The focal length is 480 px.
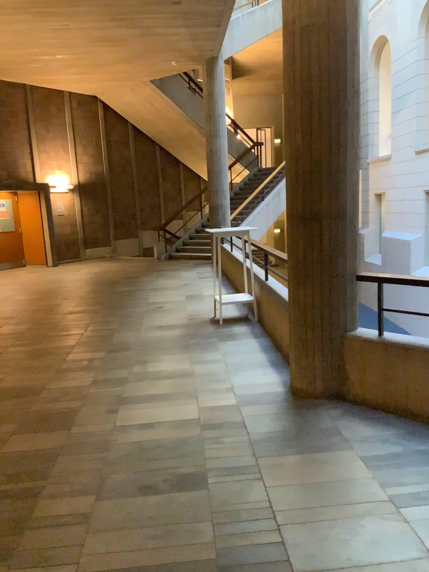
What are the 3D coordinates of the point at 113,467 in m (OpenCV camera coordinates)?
(-0.58, 1.10, 2.79)

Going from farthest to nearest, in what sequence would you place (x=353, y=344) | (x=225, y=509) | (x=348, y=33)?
(x=353, y=344)
(x=348, y=33)
(x=225, y=509)

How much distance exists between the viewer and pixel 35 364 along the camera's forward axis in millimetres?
4691

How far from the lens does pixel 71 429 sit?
331cm

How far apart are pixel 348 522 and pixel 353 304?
1741mm

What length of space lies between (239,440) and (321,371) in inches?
35.7

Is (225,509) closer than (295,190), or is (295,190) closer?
(225,509)

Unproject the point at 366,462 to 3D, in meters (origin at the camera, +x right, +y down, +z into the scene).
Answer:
(0.87, 1.04, 2.72)

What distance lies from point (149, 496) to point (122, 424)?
896mm

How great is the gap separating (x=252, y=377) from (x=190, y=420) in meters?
0.92

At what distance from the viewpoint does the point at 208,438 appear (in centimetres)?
309

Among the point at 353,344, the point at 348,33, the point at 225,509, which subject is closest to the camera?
the point at 225,509

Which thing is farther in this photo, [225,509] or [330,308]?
[330,308]

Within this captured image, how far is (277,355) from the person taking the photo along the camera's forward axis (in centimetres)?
463

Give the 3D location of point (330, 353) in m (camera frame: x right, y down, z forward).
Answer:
(0.88, 0.55, 3.56)

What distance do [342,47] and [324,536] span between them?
2921 mm

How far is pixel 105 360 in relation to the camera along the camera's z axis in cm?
472

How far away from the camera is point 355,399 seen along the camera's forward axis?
3.52m

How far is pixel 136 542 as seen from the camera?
2.16m

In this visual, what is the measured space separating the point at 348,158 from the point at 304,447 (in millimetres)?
1961

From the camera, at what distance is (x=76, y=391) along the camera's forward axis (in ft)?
13.1

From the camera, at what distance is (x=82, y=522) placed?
91.1 inches
